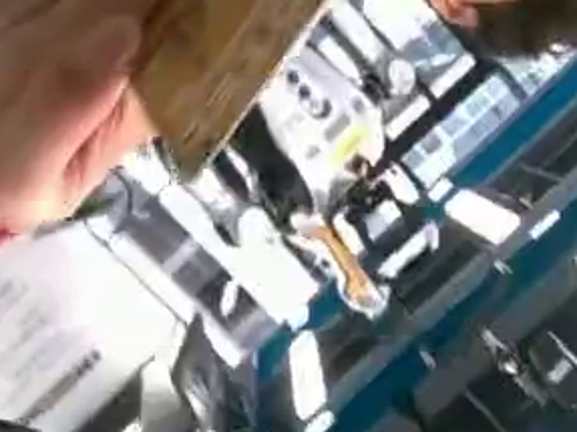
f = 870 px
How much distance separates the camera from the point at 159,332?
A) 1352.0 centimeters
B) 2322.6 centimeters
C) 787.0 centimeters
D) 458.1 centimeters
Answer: D
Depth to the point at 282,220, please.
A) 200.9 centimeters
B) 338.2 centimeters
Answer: A
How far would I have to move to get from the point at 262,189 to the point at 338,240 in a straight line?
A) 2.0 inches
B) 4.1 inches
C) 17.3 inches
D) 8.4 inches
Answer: D
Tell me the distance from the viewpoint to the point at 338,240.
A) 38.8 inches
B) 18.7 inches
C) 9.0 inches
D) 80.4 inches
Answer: D
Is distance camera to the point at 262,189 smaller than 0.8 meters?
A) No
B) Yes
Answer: A
